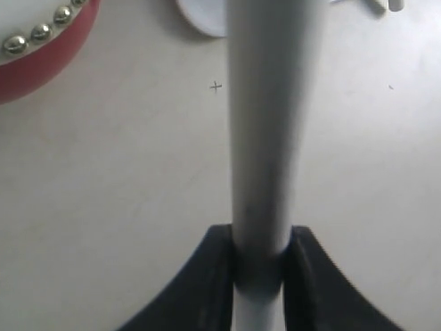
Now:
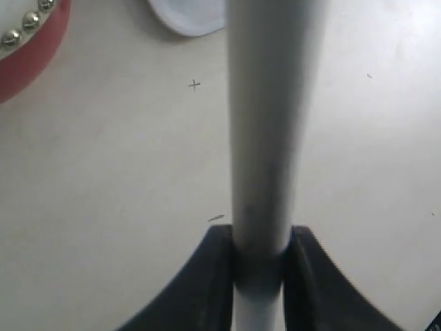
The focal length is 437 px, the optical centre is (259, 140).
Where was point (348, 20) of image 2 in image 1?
[373, 30]
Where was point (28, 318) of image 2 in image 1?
[33, 317]
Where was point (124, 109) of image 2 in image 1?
[143, 107]
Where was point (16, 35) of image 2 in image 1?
[46, 29]
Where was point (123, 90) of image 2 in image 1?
[143, 88]
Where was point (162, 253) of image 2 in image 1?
[172, 258]
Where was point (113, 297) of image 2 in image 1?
[120, 300]
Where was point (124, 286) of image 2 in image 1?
[132, 289]
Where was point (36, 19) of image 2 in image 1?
[67, 13]
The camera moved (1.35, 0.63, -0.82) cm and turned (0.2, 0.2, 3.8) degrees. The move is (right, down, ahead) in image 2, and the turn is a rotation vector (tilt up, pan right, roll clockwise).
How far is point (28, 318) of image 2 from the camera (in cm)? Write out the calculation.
Same point in image 1: (33, 317)
Lens distortion: small
Without the rotation = (33, 317) rotated by (-0.2, -0.2, -3.8) degrees = (43, 334)
Disparity in y = 334 - 318 = 16 px
Pixels from centre = 334 - 140 = 194 px
Depth = (focal length × move down - pixels from centre × move ahead) / disparity = (437 × 0.63 - 194 × (-0.82)) / 16 = (275.31 - (-159.08)) / 16 = 434.39 / 16 = 27.1 cm
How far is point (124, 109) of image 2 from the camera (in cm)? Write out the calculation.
Same point in image 1: (143, 107)
Lens distortion: small
Without the rotation = (143, 107) rotated by (-0.2, -0.2, -3.8) degrees = (140, 116)
Disparity in x = 140 - 124 = 16 px
Pixels from centre = 140 - 259 = -119 px
Depth = (focal length × move right - pixels from centre × move ahead) / disparity = (437 × 1.35 - (-119) × (-0.82)) / 16 = (589.95 - 97.58) / 16 = 492.37 / 16 = 30.8 cm
